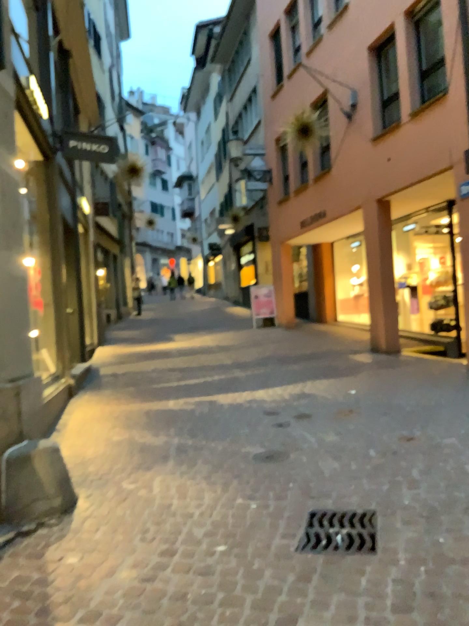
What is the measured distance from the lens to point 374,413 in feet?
16.2

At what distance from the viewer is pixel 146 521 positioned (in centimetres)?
291

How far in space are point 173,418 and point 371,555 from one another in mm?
2559

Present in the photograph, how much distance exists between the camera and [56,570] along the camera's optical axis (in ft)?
8.09

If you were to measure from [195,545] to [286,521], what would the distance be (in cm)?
53

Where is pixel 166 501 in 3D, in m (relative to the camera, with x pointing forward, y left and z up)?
(3.15, 0.40, -1.16)

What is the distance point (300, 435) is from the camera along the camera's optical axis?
14.2 feet

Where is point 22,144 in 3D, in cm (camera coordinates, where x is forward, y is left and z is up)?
(388, 155, 119)

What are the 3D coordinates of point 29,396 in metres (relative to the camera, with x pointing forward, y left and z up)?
(3.41, 1.32, -0.58)

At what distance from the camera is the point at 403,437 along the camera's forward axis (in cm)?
412

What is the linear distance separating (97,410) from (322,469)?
228 cm

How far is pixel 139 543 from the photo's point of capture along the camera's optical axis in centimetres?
267

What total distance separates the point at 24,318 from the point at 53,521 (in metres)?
1.27

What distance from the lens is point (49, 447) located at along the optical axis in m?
3.23

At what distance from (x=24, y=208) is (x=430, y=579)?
323 centimetres

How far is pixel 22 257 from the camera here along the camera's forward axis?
3.50 m

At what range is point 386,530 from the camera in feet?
8.79
